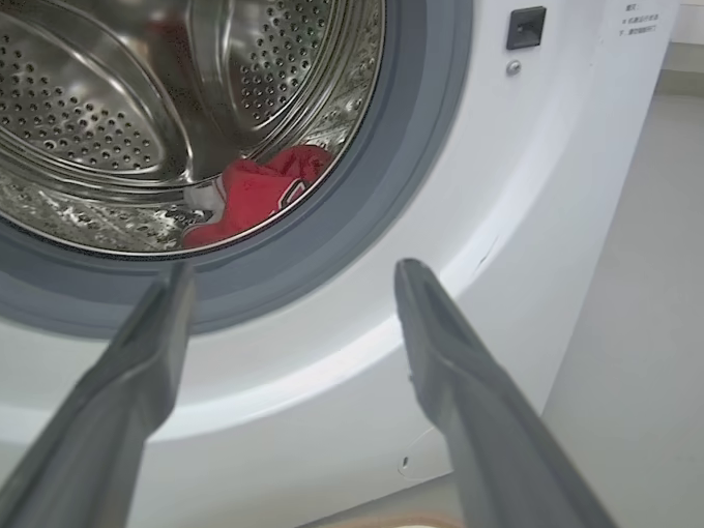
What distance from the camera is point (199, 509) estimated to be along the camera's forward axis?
0.446m

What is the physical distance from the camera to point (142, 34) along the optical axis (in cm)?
56.7

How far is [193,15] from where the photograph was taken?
22.68 inches

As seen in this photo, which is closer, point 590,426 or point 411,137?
point 411,137

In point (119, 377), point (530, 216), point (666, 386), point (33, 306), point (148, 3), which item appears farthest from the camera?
point (666, 386)

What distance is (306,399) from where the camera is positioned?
402 millimetres

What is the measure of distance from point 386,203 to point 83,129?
46.4cm

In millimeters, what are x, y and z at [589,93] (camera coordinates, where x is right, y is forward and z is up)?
(146, 324, 105)

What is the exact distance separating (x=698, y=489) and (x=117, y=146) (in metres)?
0.784

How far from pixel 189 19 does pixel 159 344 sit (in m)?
0.598

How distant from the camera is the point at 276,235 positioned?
15.52 inches

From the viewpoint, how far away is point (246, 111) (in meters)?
0.671

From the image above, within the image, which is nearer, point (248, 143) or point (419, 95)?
point (419, 95)

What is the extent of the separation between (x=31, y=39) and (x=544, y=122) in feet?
1.775

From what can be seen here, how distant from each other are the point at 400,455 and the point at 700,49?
5.499 feet

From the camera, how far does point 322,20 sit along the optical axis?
2.105ft

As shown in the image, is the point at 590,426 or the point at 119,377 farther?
the point at 590,426

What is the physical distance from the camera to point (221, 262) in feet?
1.273

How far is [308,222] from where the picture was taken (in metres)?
0.383

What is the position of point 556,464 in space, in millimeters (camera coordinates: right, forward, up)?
(25, 65, -25)

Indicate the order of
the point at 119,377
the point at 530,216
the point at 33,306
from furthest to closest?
the point at 530,216 > the point at 33,306 > the point at 119,377

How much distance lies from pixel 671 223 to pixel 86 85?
0.984 metres

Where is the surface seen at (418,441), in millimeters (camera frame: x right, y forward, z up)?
(63, 504, -170)
